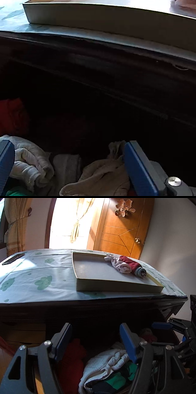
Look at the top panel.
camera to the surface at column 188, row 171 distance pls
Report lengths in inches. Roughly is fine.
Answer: 8 in
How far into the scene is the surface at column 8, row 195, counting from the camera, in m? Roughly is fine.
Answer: 0.16 m
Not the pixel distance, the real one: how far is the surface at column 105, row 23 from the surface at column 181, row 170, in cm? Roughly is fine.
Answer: 19 cm
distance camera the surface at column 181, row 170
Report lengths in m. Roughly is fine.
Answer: 0.21 m
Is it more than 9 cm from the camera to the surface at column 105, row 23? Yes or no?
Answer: yes
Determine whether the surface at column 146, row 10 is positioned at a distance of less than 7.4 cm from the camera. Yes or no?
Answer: no
